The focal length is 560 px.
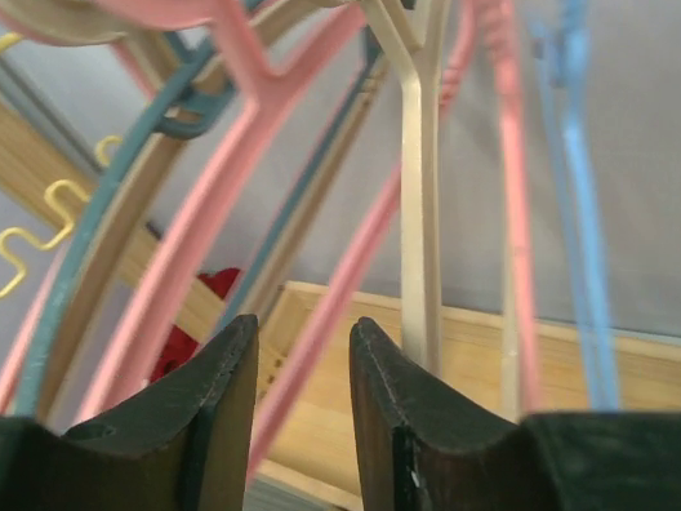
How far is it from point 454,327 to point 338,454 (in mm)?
193

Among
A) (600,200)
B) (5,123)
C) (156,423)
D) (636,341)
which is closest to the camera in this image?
(156,423)

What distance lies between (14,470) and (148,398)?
5.5 centimetres

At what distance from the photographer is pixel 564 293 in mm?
600

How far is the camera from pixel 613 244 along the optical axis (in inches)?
20.35

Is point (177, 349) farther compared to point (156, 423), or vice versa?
point (177, 349)

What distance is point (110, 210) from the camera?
191mm

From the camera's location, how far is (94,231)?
186 mm

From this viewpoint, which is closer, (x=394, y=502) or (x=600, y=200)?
(x=394, y=502)

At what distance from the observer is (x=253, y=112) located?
0.205 metres

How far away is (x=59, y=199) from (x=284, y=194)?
28.0 centimetres

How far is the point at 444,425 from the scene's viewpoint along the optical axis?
0.076 meters

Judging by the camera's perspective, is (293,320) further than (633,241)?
Yes

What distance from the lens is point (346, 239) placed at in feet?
2.208

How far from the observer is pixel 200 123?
0.222 meters

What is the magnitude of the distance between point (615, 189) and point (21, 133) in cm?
46.2

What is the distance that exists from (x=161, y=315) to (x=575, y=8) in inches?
12.91

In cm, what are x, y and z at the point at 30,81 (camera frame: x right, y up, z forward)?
(-36.6, 20.4, 63.6)

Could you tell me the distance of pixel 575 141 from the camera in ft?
1.409

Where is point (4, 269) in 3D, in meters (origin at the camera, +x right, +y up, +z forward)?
(-0.406, -0.016, 0.649)

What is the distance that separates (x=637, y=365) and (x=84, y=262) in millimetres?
532

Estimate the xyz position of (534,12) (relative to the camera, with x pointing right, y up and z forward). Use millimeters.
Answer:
(132, 166, 387)

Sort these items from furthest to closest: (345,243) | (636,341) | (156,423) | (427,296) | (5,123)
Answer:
(345,243) → (636,341) → (5,123) → (427,296) → (156,423)
